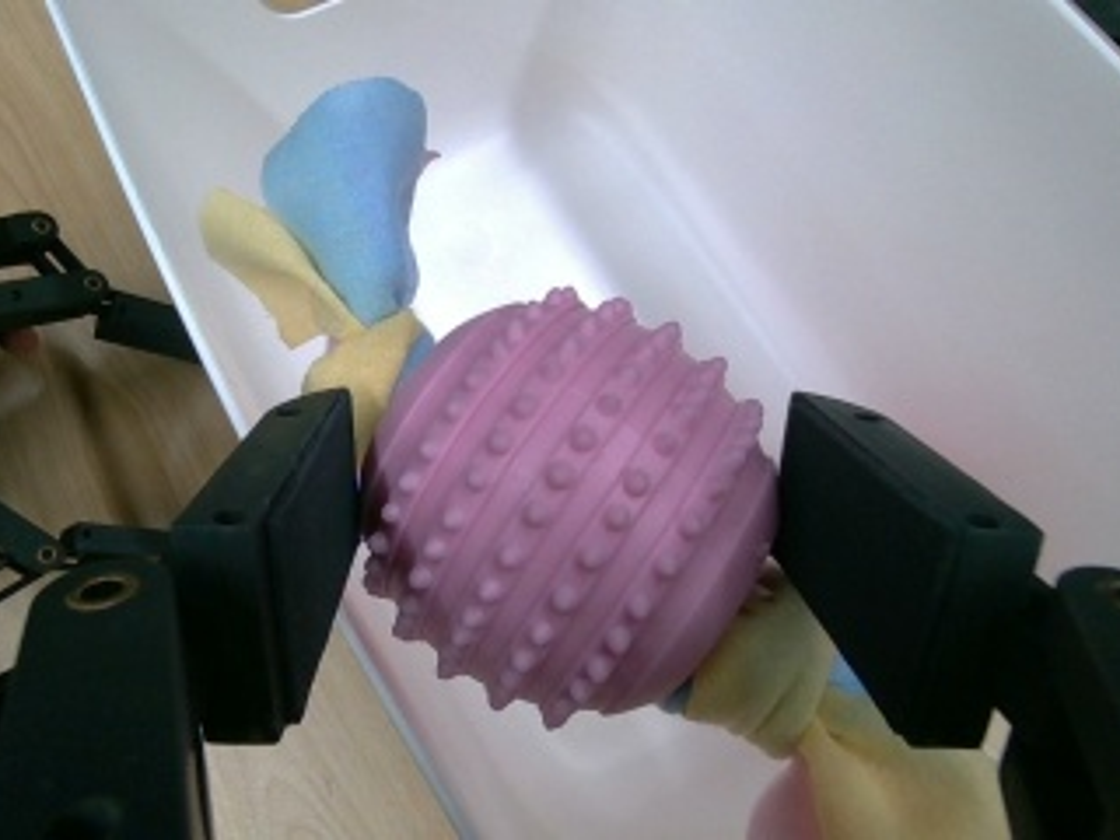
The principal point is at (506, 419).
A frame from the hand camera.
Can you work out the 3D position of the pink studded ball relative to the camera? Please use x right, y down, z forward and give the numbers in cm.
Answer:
[0.7, 0.6, 8.6]
